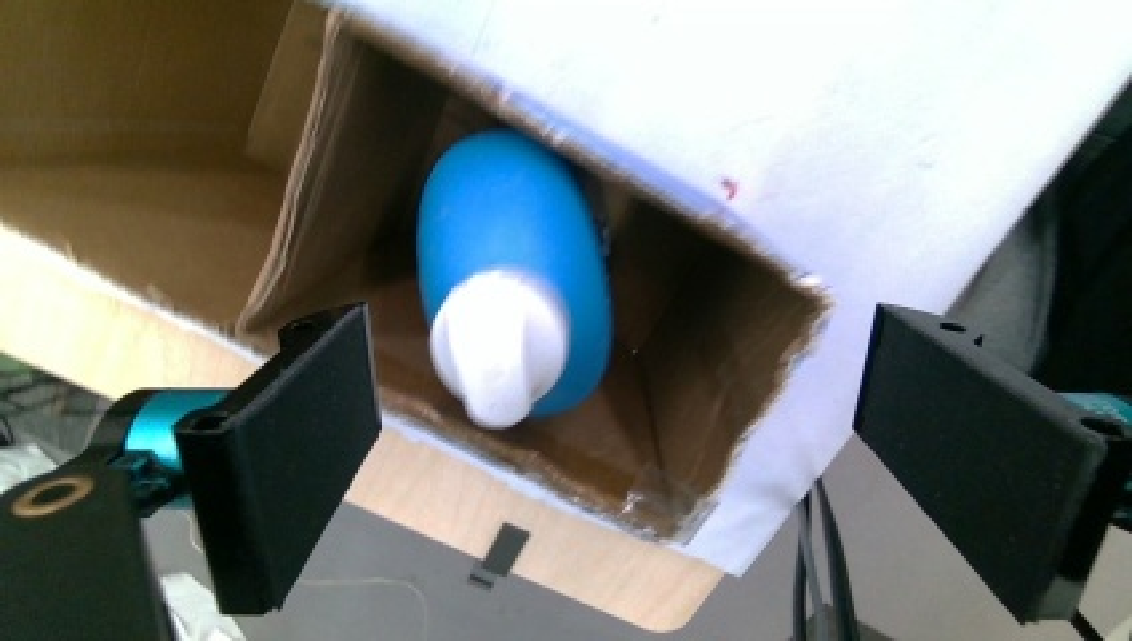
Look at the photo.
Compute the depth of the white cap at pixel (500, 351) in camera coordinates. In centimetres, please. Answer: 13 cm.
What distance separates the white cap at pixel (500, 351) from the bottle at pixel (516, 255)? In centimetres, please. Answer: 3 cm.
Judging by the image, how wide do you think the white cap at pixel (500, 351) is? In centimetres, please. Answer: 3 cm.
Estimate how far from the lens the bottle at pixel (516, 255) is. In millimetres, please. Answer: 148 mm.
